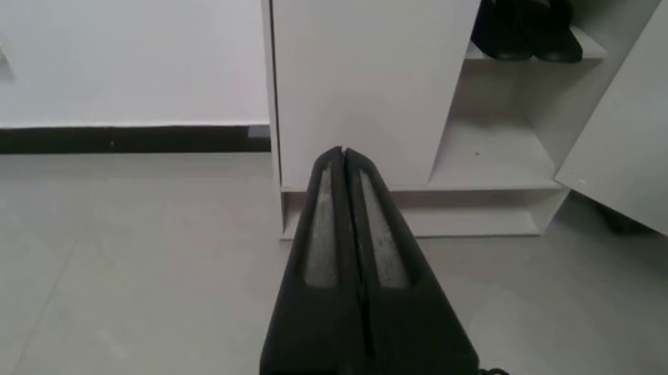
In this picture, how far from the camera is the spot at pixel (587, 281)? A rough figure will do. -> Roughly 88 centimetres from the viewpoint.
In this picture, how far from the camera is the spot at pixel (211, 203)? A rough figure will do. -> Roughly 94 centimetres from the viewpoint.
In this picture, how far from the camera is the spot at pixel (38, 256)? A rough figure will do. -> Roughly 82 centimetres from the viewpoint.
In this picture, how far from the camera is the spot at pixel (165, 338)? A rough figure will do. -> Roughly 73 centimetres from the viewpoint.
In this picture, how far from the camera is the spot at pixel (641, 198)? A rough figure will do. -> Roughly 74 centimetres from the viewpoint.
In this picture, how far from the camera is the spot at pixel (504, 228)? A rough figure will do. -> Roughly 93 centimetres from the viewpoint.
